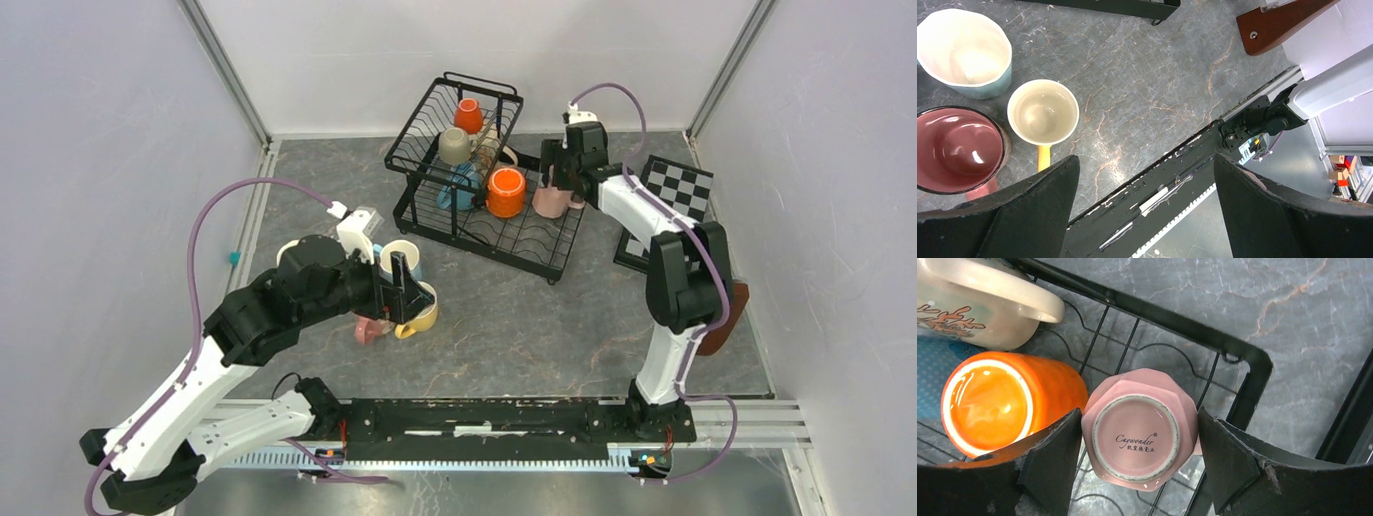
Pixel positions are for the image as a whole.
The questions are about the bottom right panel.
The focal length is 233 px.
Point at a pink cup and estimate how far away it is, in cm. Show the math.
Pixel: (1136, 438)
Edges: (1125, 372), (1157, 487)
Size in pixels = sqrt((1157 - 1125)^2 + (487 - 372)^2) = 119 px
True size: about 6.6 cm
Distance from the camera = focal length * true size / size in pixels = 233 * 6.6 / 119 = 12.9 cm
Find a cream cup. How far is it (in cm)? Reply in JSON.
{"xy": [976, 309], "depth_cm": 17.9}
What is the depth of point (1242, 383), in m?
0.23
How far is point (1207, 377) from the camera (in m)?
0.26
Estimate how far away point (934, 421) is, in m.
0.27
